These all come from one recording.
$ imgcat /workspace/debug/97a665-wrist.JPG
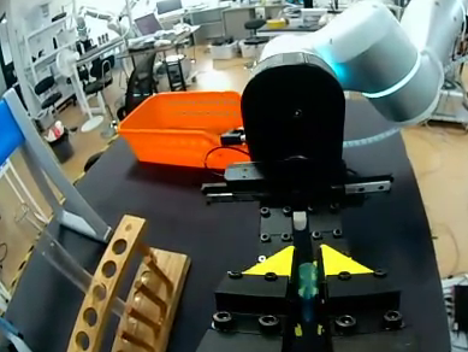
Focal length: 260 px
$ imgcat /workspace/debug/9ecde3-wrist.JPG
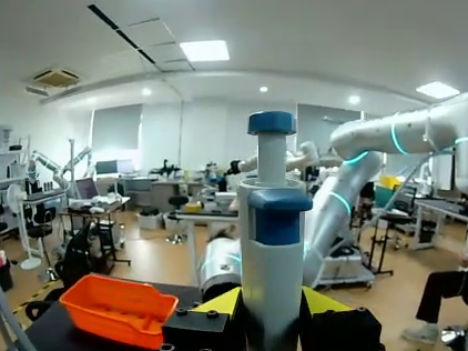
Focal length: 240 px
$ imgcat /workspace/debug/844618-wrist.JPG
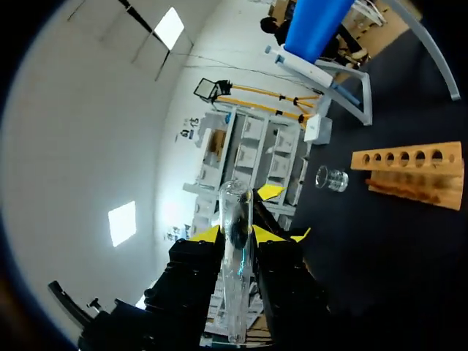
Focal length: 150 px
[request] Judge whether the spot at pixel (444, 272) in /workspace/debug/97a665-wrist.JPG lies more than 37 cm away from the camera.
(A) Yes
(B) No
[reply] (A) Yes
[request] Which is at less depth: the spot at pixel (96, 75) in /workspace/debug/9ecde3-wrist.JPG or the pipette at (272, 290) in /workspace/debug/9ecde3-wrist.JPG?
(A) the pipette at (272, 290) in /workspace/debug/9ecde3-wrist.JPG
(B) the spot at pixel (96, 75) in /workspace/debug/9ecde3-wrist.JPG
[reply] (A) the pipette at (272, 290) in /workspace/debug/9ecde3-wrist.JPG
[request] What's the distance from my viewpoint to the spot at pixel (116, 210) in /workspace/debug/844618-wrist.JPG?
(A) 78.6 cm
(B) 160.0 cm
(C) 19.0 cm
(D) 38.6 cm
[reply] (B) 160.0 cm
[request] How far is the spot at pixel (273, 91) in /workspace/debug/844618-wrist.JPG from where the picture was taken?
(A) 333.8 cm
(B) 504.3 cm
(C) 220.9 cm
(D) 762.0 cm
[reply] (C) 220.9 cm
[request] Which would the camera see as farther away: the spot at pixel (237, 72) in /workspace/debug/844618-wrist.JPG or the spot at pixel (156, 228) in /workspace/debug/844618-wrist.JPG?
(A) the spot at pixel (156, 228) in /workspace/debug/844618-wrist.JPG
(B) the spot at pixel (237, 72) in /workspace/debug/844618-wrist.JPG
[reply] (A) the spot at pixel (156, 228) in /workspace/debug/844618-wrist.JPG
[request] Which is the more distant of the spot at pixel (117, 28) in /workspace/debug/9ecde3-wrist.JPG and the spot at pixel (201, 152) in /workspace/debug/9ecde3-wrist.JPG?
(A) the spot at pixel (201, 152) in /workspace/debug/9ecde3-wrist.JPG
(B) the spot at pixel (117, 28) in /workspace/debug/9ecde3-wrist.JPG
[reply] (A) the spot at pixel (201, 152) in /workspace/debug/9ecde3-wrist.JPG
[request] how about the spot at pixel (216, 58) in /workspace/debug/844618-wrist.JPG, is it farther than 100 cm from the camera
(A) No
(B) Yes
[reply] (B) Yes
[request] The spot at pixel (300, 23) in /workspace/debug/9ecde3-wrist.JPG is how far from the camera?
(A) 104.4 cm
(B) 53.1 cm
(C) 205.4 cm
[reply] (C) 205.4 cm
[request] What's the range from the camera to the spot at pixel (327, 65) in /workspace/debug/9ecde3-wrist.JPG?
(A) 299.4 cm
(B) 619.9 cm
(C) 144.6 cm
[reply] (A) 299.4 cm
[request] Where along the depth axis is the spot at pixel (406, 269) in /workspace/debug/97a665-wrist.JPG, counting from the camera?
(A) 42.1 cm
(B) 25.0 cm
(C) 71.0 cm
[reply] (B) 25.0 cm
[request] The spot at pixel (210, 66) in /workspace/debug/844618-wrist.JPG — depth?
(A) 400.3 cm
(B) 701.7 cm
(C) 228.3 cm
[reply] (C) 228.3 cm
